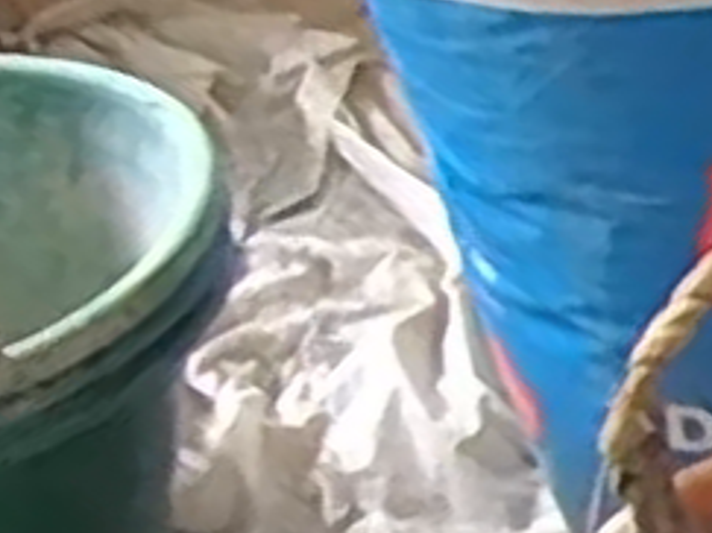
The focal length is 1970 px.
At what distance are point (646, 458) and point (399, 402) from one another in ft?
1.323

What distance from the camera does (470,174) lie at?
76.4 cm

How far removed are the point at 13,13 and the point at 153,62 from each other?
134mm

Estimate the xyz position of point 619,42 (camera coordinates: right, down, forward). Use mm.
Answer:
(90, -76, 671)

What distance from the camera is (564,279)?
0.745 m

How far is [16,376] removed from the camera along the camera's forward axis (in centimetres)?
69.3

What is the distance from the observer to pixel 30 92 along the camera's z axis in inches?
34.83

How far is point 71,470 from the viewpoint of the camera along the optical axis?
2.435ft

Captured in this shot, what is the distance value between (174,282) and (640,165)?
0.583ft

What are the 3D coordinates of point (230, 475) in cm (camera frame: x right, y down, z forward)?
(-5.8, 9.6, 91.1)

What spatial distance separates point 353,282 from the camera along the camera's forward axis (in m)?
1.079

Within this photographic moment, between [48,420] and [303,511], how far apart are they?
0.245 m

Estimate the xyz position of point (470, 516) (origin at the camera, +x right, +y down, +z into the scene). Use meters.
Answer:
(0.052, 0.113, 0.887)

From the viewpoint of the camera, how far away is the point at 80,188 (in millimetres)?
882

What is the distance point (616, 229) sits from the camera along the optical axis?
0.714 metres

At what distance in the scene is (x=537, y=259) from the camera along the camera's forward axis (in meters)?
0.752
